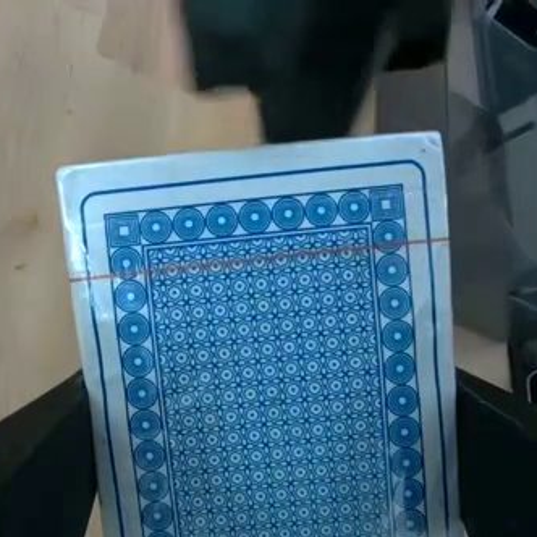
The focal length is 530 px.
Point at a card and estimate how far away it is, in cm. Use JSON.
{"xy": [259, 256], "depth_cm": 8.6}
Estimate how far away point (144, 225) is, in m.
0.09
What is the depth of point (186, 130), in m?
0.24
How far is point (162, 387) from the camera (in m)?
0.09
